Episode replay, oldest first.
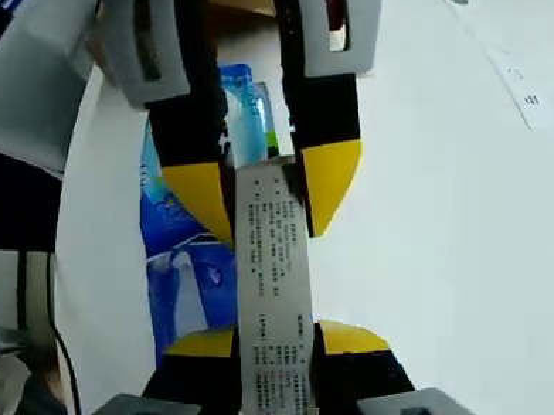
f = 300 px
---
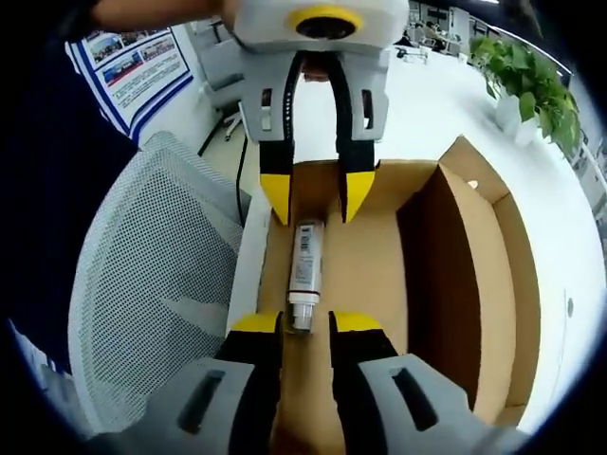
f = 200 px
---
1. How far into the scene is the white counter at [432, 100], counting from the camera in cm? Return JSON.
{"answer_cm": 38.0}
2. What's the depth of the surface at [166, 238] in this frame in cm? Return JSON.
{"answer_cm": 19.3}
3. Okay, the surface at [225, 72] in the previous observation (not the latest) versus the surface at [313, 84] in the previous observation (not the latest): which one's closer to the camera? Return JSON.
{"answer": "surface at [313, 84] in the previous observation (not the latest)"}
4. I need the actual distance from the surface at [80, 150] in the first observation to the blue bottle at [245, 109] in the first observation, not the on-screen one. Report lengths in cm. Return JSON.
{"answer_cm": 24.3}
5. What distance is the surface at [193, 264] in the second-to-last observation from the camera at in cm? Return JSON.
{"answer_cm": 19.5}
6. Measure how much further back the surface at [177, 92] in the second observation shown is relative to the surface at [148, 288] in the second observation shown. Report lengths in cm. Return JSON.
{"answer_cm": 105.8}
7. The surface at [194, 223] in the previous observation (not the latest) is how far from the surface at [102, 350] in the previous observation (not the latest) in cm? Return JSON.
{"answer_cm": 17.4}
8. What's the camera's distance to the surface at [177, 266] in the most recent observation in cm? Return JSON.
{"answer_cm": 19.9}
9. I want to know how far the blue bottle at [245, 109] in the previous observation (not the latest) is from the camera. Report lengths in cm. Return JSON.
{"answer_cm": 24.8}
